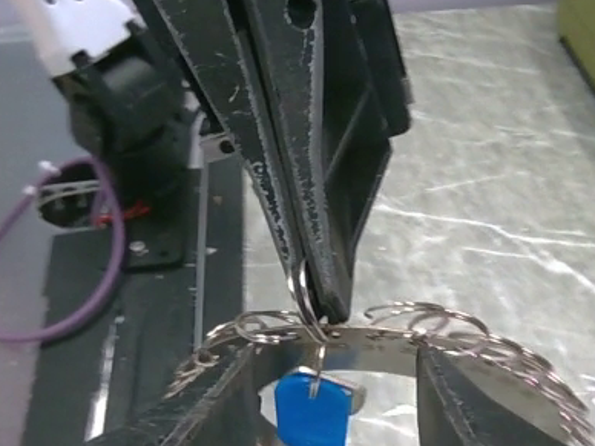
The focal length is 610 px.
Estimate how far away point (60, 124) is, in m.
0.609
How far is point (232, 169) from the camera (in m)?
0.576
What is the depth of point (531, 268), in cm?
50.3
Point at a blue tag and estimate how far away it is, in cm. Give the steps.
Position in the image: (312, 423)
Edges: (277, 407), (348, 421)
Size in pixels = sqrt((348 - 277)^2 + (421 - 407)^2) = 72 px
True size: about 2.1 cm
Distance = focal length * true size / size in pixels = 610 * 2.1 / 72 = 17.8 cm
